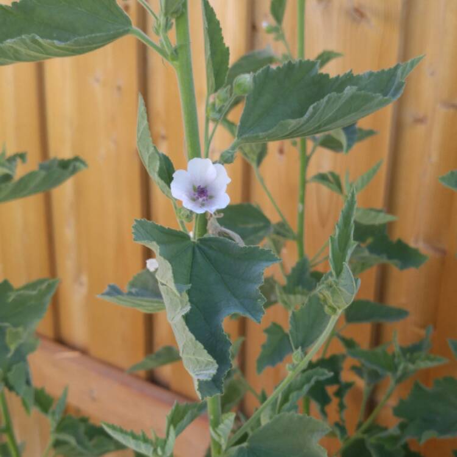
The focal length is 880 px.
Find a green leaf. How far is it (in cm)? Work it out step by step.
Position in the image: (314, 100)
Edges: (241, 116), (418, 61)
Size in pixels = sqrt((418 - 241)^2 + (116 - 61)^2) = 185 px
Real size: about 10.5 cm
Distance = focal length * real size / size in pixels = 880 * 10.5 / 185 = 49.9 cm
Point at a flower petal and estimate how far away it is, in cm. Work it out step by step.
Position in the image: (201, 171)
Edges: (189, 161), (212, 180)
Size in pixels = sqrt((212 - 189)^2 + (180 - 161)^2) = 30 px
Real size: about 1.7 cm
Distance = focal length * real size / size in pixels = 880 * 1.7 / 30 = 49.9 cm
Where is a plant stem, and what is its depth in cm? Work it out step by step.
Position in the image: (286, 381)
Edges: (228, 446), (338, 313)
Size in pixels = sqrt((338 - 228)^2 + (446 - 313)^2) = 173 px
Real size: about 10.7 cm
Distance = focal length * real size / size in pixels = 880 * 10.7 / 173 = 54.4 cm
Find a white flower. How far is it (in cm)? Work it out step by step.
Position in the image: (201, 186)
Edges: (173, 179), (229, 197)
Size in pixels = sqrt((229 - 173)^2 + (197 - 179)^2) = 59 px
Real size: about 3.3 cm
Distance = focal length * real size / size in pixels = 880 * 3.3 / 59 = 49.2 cm
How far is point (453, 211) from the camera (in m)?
0.812
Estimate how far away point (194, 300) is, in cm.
46.4
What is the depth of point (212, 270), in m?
0.480
